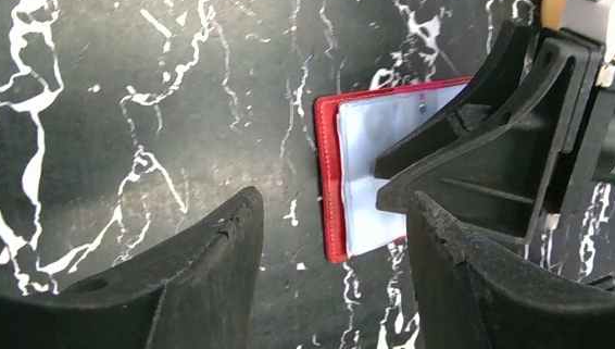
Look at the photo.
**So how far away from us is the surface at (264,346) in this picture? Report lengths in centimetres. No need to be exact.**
approximately 29 centimetres

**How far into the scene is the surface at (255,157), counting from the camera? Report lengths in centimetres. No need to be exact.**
approximately 26 centimetres

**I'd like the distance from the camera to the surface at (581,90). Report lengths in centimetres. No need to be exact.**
approximately 20 centimetres

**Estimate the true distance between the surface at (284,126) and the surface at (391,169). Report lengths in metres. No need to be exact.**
approximately 0.07 metres

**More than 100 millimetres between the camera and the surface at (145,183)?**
yes

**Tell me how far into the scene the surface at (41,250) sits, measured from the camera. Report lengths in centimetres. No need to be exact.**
approximately 22 centimetres

